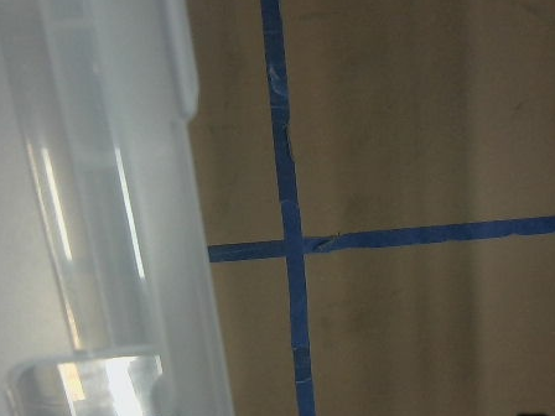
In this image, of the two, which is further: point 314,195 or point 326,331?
point 326,331

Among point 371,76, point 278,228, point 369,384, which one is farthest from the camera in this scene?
point 369,384

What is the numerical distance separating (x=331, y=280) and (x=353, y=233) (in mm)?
30

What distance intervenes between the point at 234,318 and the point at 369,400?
9.7 centimetres

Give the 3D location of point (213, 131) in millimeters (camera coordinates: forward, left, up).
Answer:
(303, 33, 40)

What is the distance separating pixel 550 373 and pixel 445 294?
0.282 ft

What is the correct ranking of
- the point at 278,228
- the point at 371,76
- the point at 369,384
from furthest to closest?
1. the point at 369,384
2. the point at 278,228
3. the point at 371,76

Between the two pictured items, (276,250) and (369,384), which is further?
(369,384)

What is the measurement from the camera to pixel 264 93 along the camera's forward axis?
298 mm

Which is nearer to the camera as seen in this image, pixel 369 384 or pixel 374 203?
pixel 374 203

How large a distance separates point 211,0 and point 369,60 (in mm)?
84

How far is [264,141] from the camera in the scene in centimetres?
30.4

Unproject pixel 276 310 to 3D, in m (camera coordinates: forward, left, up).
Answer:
(0.329, 0.000, -0.059)

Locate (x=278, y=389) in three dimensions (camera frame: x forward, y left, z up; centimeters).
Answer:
(34.2, 0.0, -10.8)

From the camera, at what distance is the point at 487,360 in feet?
1.108

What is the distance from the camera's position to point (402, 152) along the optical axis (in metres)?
0.306

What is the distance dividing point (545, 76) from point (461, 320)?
14.1 cm

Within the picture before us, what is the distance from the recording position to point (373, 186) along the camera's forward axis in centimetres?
31.0

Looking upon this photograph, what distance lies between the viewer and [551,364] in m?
0.339

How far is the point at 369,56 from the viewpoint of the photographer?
0.293m

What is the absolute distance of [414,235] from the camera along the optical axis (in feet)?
1.042

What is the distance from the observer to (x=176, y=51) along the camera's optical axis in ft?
0.957
